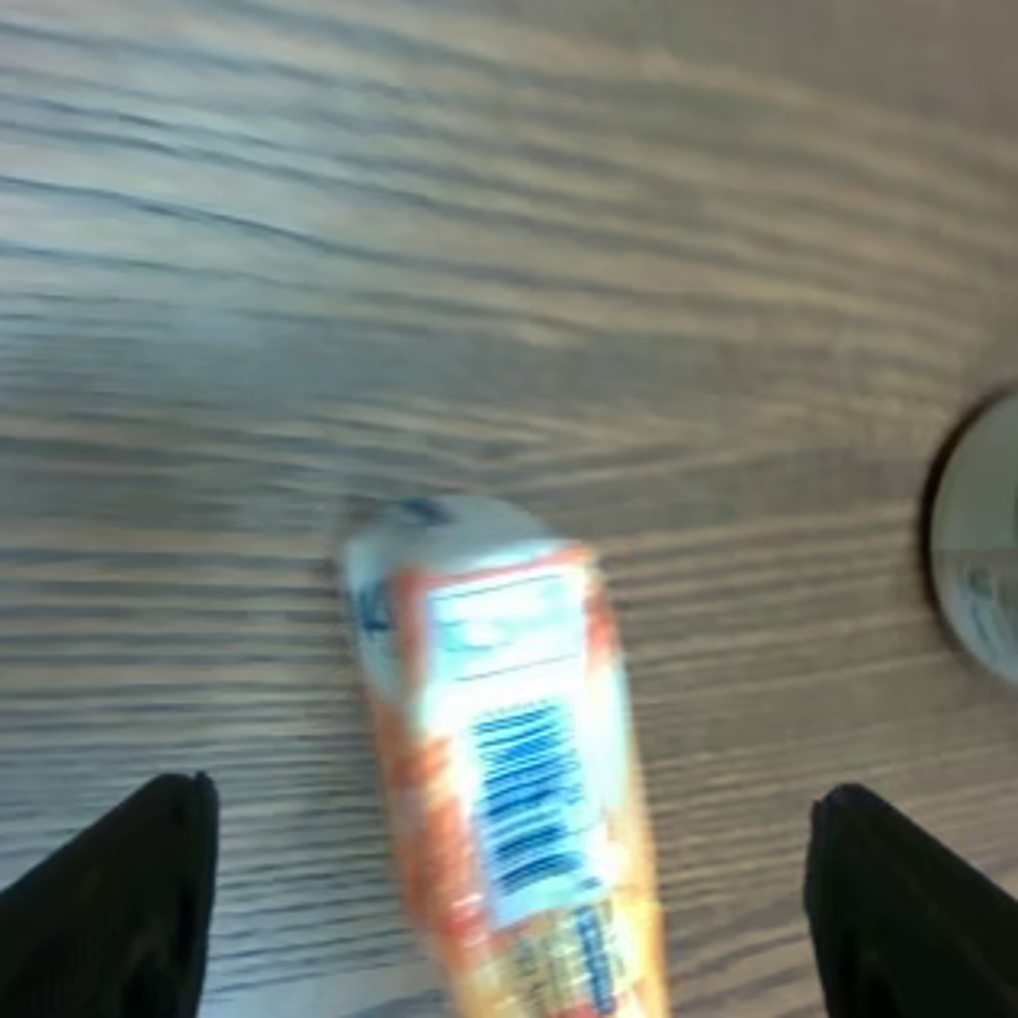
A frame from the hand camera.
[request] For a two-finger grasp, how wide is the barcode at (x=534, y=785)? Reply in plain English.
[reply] The breadth of the barcode at (x=534, y=785) is about 14 mm.
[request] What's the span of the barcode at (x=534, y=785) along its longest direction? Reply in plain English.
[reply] The length of the barcode at (x=534, y=785) is about 26 mm.
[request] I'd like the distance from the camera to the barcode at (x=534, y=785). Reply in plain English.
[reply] Along the camera's viewing axis, the barcode at (x=534, y=785) is 129 mm out.
